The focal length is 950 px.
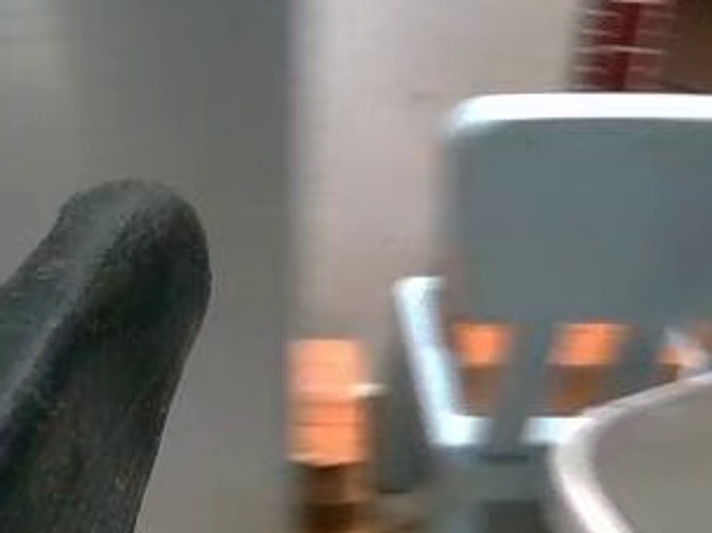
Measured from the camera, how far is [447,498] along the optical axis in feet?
2.754

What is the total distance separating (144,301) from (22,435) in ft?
0.076

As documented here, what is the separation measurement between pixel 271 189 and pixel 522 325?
0.872ft

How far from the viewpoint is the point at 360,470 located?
891 mm

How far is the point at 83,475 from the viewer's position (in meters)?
0.073

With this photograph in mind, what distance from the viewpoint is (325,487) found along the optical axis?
2.833 ft

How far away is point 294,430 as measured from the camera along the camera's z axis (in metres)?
0.636

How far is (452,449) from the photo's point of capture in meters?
0.812

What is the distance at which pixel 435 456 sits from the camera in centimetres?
81.9

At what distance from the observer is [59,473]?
0.069m

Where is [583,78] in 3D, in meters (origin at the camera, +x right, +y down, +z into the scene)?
(0.250, -0.206, 1.021)

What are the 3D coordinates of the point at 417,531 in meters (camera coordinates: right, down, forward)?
(0.057, 0.245, 0.887)

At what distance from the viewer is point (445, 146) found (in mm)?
597

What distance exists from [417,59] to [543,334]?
1.169 feet

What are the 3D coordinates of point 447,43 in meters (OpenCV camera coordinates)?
(0.092, -0.224, 0.941)
